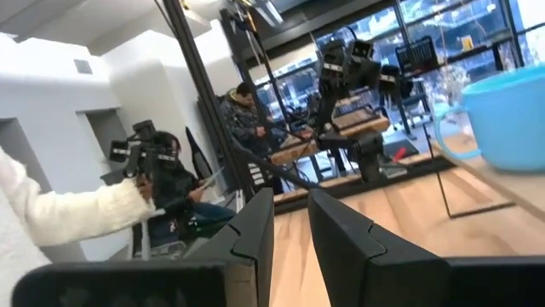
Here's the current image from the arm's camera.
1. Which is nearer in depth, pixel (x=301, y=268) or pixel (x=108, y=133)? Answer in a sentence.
Between pixel (x=301, y=268) and pixel (x=108, y=133), the one more in the foreground is pixel (x=301, y=268).
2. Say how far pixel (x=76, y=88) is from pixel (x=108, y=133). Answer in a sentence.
In the real scene, pixel (x=76, y=88) and pixel (x=108, y=133) are separated by 28.8 inches, point to point.
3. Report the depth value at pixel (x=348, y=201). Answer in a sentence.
Relative to the camera, pixel (x=348, y=201) sits at a depth of 28.8 inches.
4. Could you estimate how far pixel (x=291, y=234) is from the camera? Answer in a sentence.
From where the picture was taken, pixel (x=291, y=234) is about 26.2 inches away.
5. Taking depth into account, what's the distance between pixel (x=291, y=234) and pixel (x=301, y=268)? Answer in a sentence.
A straight line from pixel (x=291, y=234) to pixel (x=301, y=268) would be 5.8 inches long.
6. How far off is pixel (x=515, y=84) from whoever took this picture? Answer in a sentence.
The distance between the camera and pixel (x=515, y=84) comes out to 9.4 inches.
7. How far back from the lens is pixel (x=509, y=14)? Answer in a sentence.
The estimated depth of pixel (x=509, y=14) from the camera is 148.5 inches.
